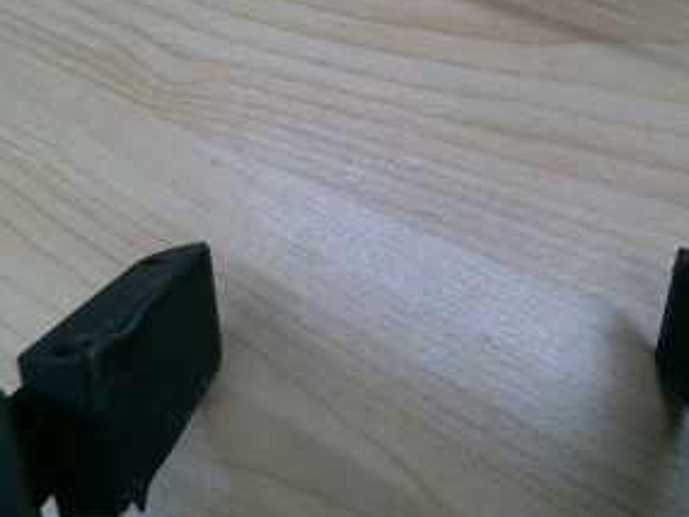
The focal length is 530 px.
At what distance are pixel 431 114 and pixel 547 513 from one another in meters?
0.088

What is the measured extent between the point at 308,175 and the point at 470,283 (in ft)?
0.144

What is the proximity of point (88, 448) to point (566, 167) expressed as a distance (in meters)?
0.105

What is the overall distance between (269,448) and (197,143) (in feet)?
0.236

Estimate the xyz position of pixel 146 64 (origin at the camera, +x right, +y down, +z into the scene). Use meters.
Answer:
(-0.051, -0.050, 0.140)

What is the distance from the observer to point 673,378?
0.087 metres

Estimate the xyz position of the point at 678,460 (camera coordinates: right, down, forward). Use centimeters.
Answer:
(5.9, 3.6, 8.7)

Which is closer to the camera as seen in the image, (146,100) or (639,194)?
(639,194)

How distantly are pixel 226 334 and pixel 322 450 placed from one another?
0.096ft

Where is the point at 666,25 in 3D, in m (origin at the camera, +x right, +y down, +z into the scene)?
(0.087, -0.063, 0.133)

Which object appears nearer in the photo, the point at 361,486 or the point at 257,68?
the point at 361,486

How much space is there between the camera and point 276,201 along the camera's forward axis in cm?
11.8

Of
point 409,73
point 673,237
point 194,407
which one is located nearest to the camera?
point 194,407

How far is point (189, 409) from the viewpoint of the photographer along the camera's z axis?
3.33 inches

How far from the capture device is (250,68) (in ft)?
0.447

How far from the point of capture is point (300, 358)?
101 millimetres

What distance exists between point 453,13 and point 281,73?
0.164 feet

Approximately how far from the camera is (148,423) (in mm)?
72

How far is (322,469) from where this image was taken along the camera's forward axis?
92 millimetres

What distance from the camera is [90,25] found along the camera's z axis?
0.148 metres

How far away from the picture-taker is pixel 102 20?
0.148 meters

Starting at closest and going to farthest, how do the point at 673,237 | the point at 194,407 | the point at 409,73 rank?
the point at 194,407 < the point at 673,237 < the point at 409,73
